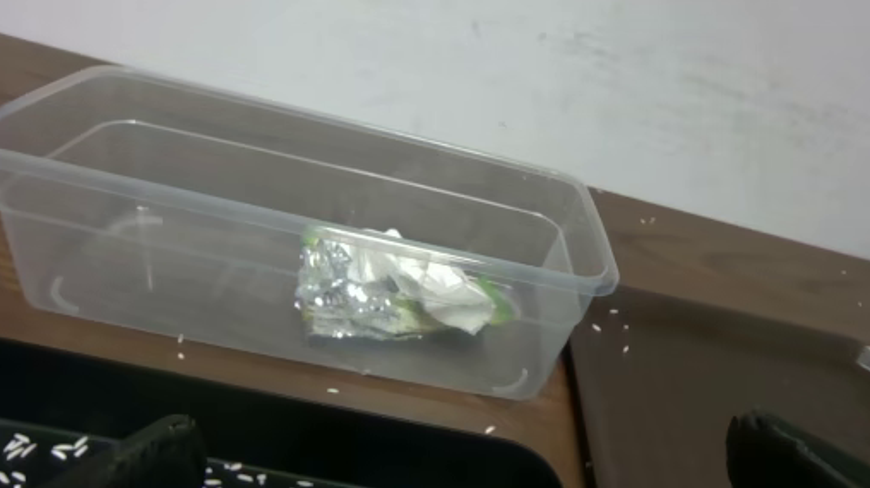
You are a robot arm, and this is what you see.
How big is the sideways gap from the hand to the black tray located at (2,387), and which way? No need to be exact.
Around 20 cm to the left.
How far is the black tray from where the picture was taken? No need to be exact.
I'd estimate 23 cm.
